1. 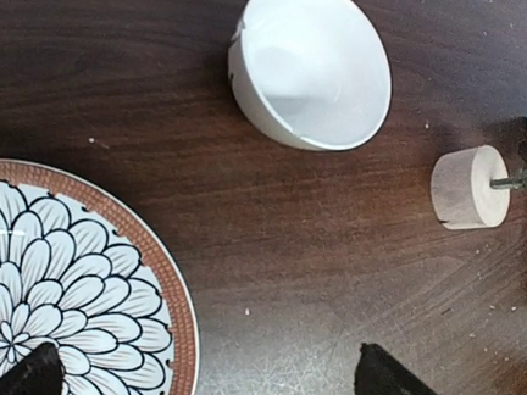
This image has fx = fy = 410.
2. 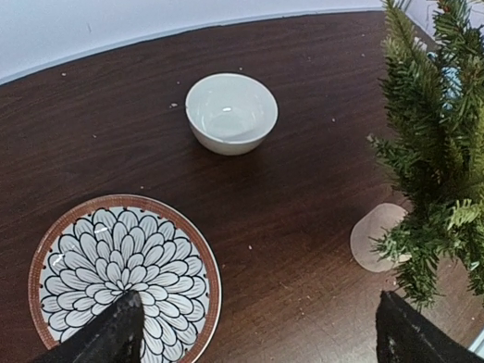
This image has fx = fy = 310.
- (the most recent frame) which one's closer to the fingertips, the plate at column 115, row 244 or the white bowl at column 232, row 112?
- the plate
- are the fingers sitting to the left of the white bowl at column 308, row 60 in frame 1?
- yes
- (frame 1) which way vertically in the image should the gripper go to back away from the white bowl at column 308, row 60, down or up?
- down
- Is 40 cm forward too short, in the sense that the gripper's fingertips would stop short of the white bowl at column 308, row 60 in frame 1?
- no
